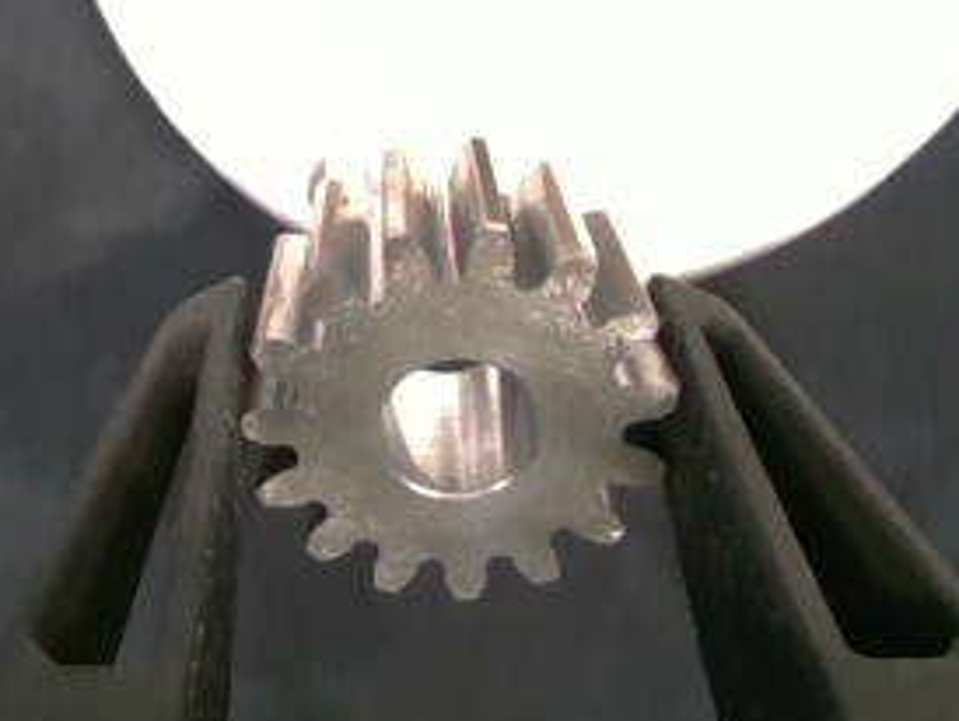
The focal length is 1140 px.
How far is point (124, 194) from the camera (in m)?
0.176
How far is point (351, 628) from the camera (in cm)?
20.5
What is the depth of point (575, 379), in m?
0.105
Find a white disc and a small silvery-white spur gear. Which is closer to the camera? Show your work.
White disc: at (729, 82), depth ≈ 15.6 cm
Small silvery-white spur gear: at (456, 355), depth ≈ 10.4 cm
Depths: 10.4 < 15.6
Closer: small silvery-white spur gear
